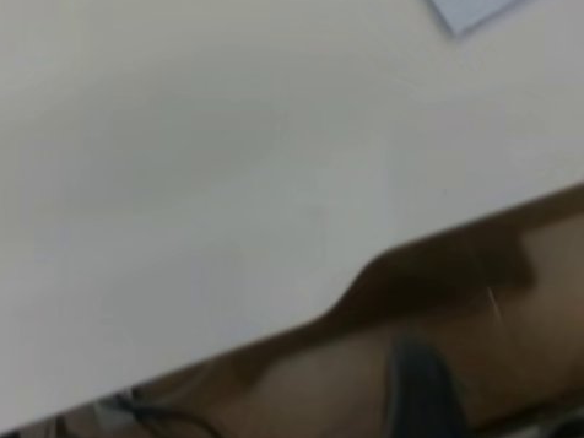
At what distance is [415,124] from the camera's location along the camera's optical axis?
469 mm

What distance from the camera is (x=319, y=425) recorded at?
4.092 ft

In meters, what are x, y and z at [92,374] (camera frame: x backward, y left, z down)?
(-0.434, 0.115, 0.090)

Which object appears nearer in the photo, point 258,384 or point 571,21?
point 571,21

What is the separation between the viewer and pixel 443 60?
47.7 centimetres

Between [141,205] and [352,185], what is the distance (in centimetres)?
12.9

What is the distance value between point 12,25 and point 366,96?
226mm

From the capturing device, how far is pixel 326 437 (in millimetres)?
1244

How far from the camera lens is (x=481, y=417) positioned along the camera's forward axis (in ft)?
4.17

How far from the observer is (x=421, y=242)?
0.46 meters

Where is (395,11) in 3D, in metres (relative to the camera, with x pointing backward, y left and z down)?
(-0.483, -0.066, -0.133)

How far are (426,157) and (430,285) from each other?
0.87 meters

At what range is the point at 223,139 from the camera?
1.521 ft

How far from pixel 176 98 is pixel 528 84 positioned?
22.1 centimetres

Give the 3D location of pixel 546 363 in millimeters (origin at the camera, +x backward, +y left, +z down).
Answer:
(-1297, -432, 247)

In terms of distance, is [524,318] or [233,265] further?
[524,318]

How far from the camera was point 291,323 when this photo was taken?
0.45 m

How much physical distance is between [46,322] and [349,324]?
2.906 feet

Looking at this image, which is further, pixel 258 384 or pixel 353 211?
pixel 258 384

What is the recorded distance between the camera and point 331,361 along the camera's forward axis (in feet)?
4.16

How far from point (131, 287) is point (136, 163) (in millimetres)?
76
